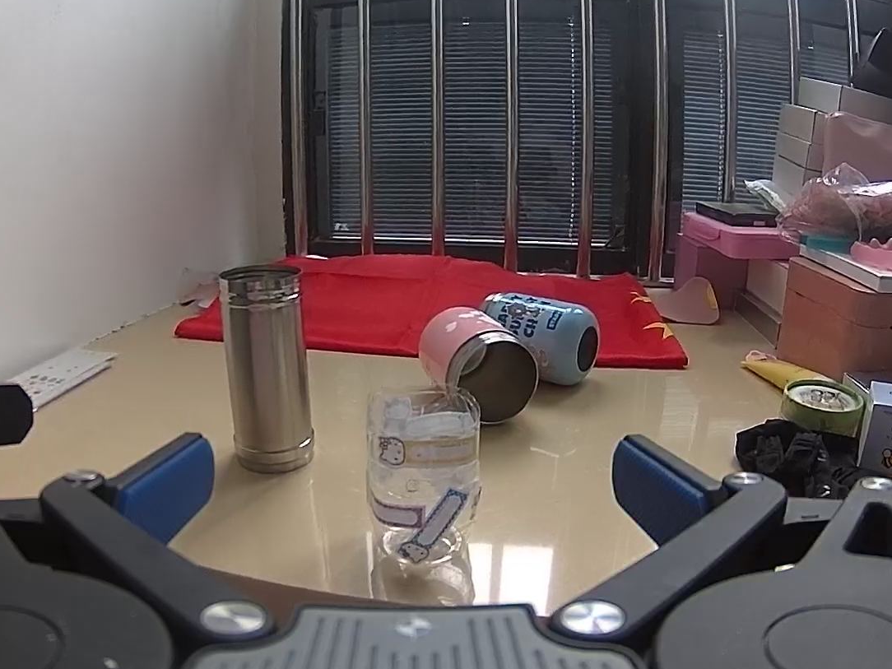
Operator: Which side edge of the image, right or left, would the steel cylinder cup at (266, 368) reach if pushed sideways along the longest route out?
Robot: right
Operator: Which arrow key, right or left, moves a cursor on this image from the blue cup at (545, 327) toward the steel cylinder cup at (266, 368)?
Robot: left
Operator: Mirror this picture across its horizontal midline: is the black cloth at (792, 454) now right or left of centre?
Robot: right
